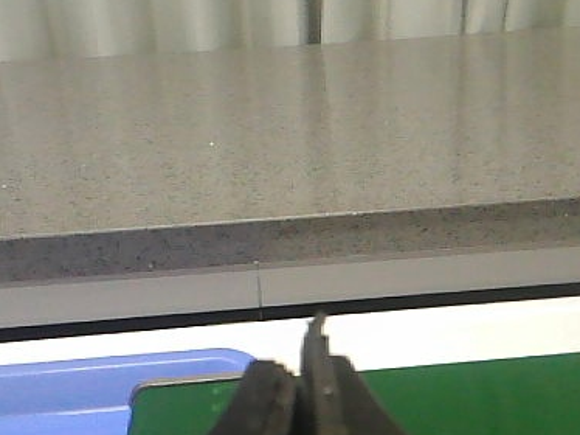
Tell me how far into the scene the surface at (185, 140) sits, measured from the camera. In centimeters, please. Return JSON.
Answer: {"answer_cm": 78.8}
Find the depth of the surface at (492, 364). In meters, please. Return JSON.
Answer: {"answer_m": 0.452}
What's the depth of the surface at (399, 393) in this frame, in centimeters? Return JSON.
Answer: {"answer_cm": 43.4}
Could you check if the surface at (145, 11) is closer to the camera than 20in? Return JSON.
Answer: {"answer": false}
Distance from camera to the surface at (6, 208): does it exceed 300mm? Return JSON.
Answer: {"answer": true}
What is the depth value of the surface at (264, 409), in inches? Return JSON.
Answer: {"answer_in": 3.8}
